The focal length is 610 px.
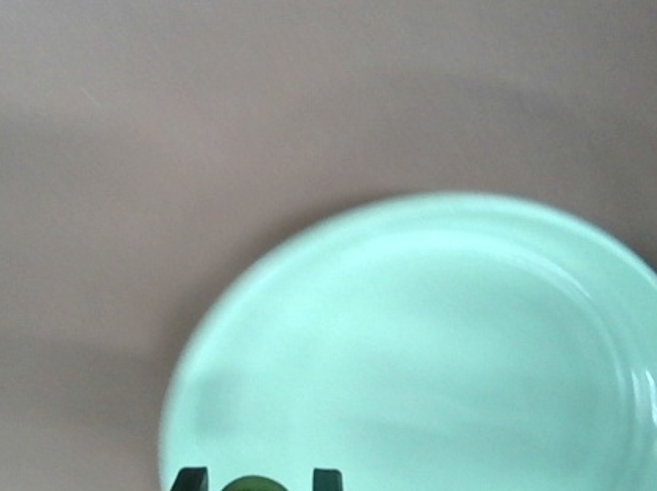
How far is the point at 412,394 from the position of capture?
234 millimetres

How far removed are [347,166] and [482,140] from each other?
1.88 inches

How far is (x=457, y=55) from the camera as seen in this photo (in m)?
0.211

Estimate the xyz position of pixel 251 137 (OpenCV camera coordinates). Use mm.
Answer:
(-27, -37, 213)

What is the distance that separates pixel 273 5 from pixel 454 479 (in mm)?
191

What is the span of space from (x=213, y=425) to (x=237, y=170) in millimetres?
94

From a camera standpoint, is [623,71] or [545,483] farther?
[545,483]

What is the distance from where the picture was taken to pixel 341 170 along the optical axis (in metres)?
0.218

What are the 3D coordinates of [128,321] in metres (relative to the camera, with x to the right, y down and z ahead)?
(-0.075, 0.029, 0.225)

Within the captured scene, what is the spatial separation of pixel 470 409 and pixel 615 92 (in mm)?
126

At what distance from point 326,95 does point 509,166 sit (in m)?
0.069

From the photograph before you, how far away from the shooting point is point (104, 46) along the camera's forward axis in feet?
0.667

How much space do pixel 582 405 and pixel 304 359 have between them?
110mm

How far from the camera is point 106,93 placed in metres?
0.207

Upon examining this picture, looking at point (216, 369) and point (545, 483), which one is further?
point (545, 483)

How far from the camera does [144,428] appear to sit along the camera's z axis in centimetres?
23.5

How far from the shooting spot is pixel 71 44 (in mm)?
202

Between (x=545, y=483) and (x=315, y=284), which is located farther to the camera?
(x=545, y=483)

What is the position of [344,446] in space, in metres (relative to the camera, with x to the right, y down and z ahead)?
(0.006, 0.080, 0.237)

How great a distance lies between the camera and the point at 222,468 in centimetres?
22.8

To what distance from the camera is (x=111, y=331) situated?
22.5 cm
